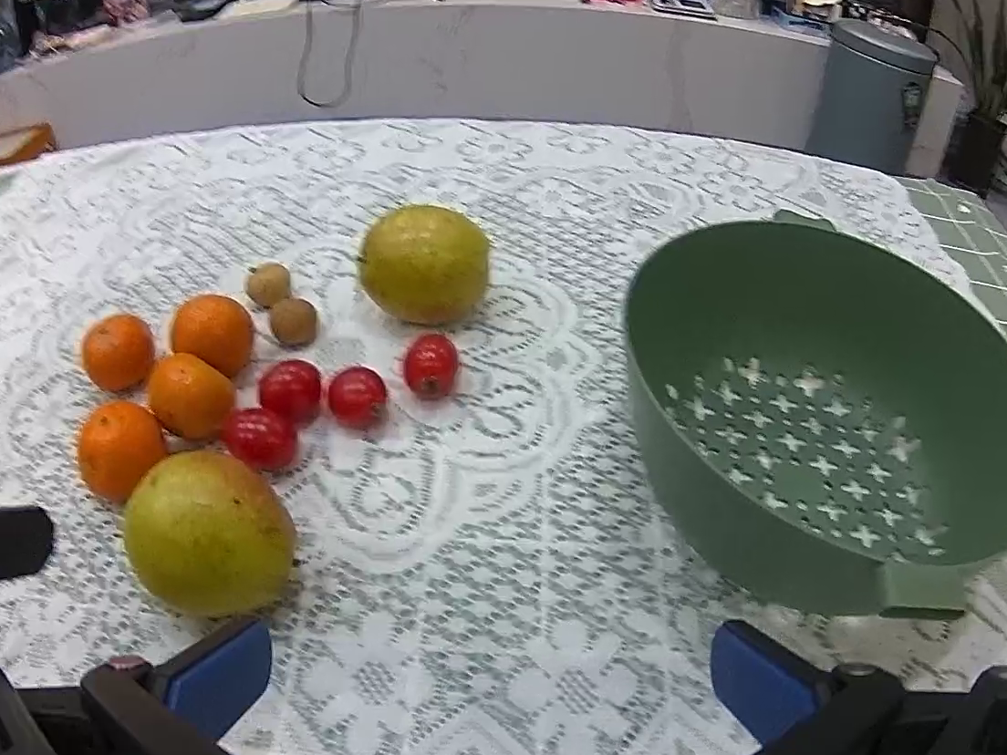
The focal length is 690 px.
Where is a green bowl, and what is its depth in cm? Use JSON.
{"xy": [846, 438], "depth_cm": 31.7}
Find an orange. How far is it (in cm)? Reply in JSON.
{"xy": [120, 442], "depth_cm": 27.2}
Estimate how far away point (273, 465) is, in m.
0.294
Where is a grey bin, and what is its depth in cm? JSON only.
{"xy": [876, 80], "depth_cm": 108.9}
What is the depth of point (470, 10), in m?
1.294
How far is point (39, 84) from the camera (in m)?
1.389
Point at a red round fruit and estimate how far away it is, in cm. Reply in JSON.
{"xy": [358, 393], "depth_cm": 30.7}
